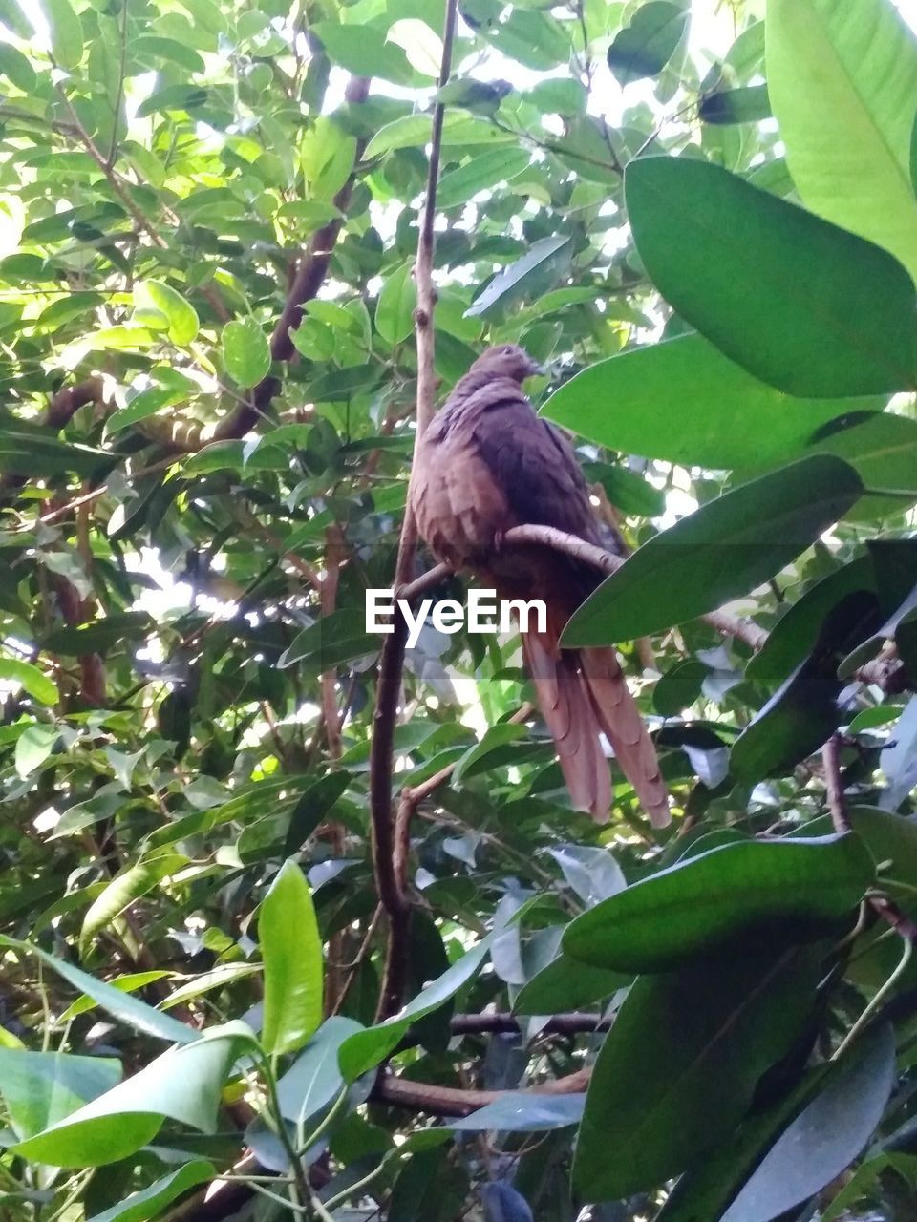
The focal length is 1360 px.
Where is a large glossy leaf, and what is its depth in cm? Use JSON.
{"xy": [691, 409], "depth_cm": 64.8}
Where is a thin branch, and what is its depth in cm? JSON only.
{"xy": [462, 1098], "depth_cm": 78.7}
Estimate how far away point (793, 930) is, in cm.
57.4
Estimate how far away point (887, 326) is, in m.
0.595
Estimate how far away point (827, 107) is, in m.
0.627
